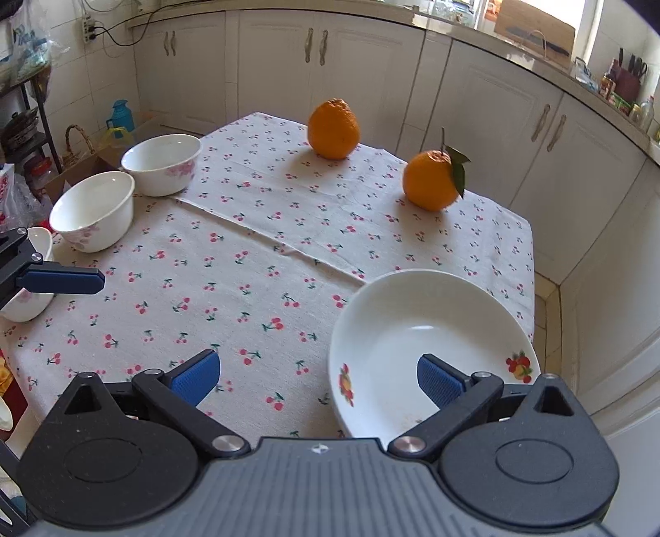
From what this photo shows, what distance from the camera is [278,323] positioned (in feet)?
0.858

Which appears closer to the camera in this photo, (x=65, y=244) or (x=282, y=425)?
(x=282, y=425)

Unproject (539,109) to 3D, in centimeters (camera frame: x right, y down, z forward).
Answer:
(68.4, -53.9, 65.2)

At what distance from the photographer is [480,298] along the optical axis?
0.819 ft

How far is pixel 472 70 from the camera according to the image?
691mm

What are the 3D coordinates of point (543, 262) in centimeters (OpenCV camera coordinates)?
(89.6, -8.5, 98.9)

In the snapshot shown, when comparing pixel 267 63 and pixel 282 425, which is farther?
pixel 267 63

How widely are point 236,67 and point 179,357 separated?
4.338ft

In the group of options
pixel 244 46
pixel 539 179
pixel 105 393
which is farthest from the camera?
pixel 244 46

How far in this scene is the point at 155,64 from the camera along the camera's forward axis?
1197 mm

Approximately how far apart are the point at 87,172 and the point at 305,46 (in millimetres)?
918

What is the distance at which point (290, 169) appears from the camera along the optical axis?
1.383ft

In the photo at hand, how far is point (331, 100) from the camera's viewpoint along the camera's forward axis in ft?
1.302

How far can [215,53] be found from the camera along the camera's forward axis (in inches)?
40.92

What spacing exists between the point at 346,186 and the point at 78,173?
101.1 centimetres

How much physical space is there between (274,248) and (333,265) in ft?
0.215

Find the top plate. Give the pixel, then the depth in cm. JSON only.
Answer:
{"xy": [413, 343], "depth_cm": 26.4}

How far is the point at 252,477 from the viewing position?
44mm
